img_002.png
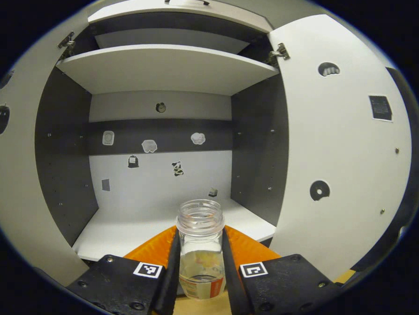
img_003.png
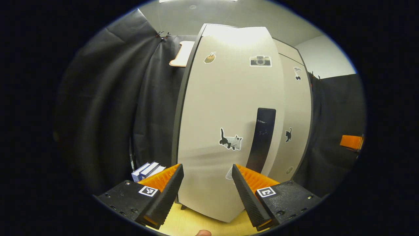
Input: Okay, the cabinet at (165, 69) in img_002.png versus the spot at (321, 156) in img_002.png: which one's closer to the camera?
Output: Comparing the cabinet at (165, 69) in img_002.png and the spot at (321, 156) in img_002.png, the smaller distance from the camera belongs to the spot at (321, 156) in img_002.png.
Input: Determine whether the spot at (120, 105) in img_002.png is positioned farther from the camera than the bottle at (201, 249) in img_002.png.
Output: Yes
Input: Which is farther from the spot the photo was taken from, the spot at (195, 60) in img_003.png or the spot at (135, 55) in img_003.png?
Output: Depth comparison of the spot at (195, 60) in img_003.png and the spot at (135, 55) in img_003.png: the farther is the spot at (135, 55) in img_003.png.
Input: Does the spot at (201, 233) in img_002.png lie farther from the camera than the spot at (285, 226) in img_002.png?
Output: No
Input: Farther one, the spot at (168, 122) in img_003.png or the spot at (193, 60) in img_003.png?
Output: Seen from the camera, of the spot at (168, 122) in img_003.png and the spot at (193, 60) in img_003.png the further one is the spot at (168, 122) in img_003.png.
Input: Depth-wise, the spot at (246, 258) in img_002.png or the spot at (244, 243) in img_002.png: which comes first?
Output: Between the spot at (246, 258) in img_002.png and the spot at (244, 243) in img_002.png, the one closer to the camera is the spot at (246, 258) in img_002.png.
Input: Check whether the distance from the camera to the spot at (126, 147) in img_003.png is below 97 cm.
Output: Yes
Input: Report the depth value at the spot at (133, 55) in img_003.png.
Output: The z-distance from the camera to the spot at (133, 55) in img_003.png is 39.2 cm.
